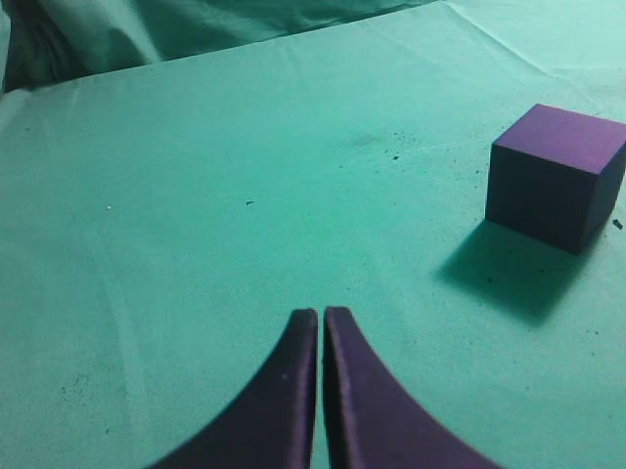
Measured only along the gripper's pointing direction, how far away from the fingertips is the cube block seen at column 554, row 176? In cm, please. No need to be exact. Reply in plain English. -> Moving straight along its axis, the tool tip reaches the level of the cube block seen at column 554, row 176 after 16 centimetres.
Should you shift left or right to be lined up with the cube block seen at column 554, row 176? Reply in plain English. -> To grasp the cube block seen at column 554, row 176, the jaws have to slide right.
